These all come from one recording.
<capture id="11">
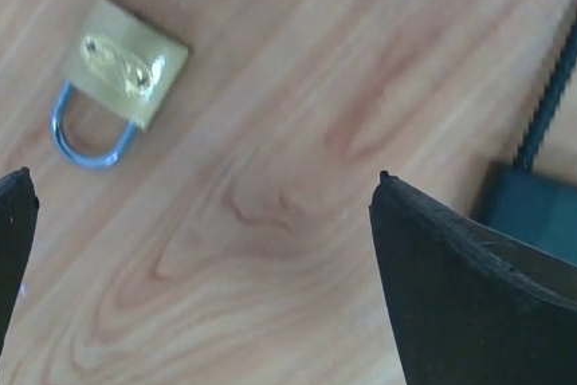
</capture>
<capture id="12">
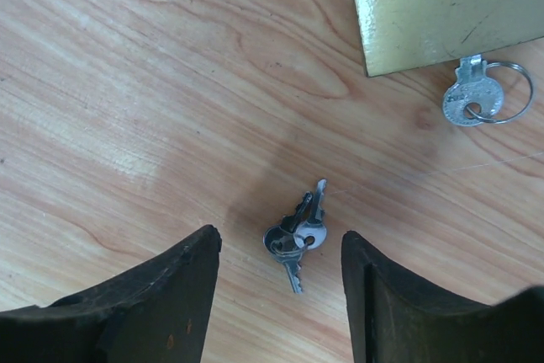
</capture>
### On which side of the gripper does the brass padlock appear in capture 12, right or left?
right

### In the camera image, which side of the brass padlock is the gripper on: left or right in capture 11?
right

